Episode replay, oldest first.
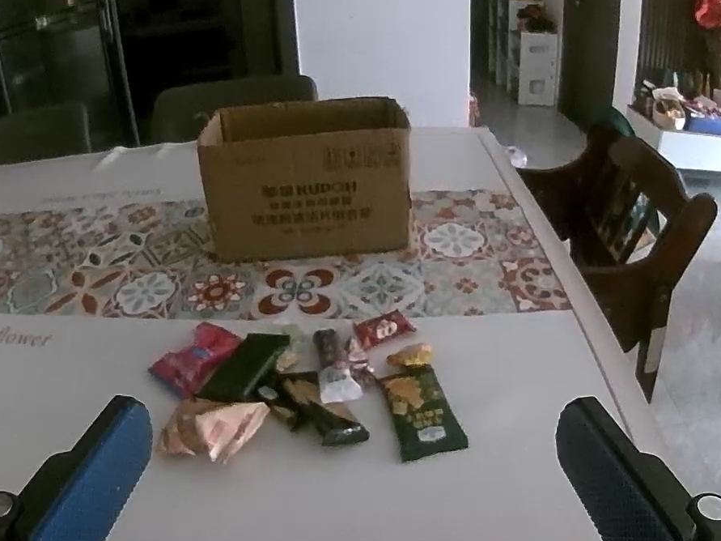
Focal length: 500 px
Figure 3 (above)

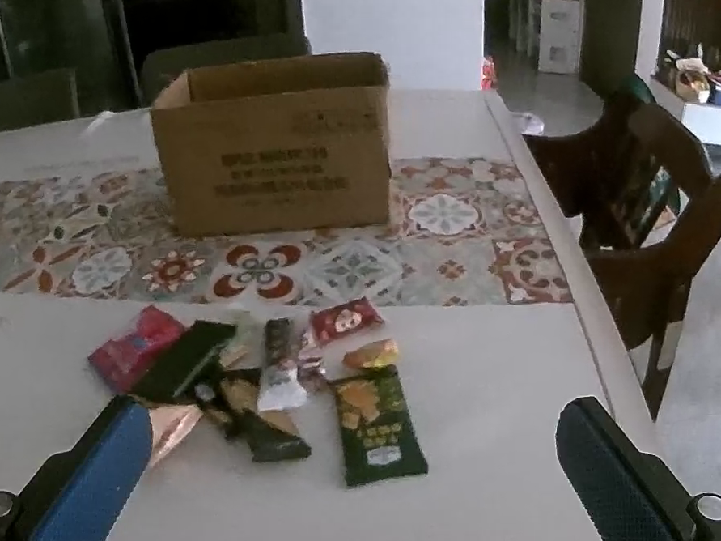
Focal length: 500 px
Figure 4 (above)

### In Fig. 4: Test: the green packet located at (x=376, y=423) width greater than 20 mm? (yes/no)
Yes.

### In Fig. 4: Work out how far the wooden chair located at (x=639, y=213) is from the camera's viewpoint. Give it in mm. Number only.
638

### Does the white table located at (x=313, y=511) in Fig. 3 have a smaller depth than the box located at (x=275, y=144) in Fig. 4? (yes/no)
Yes.

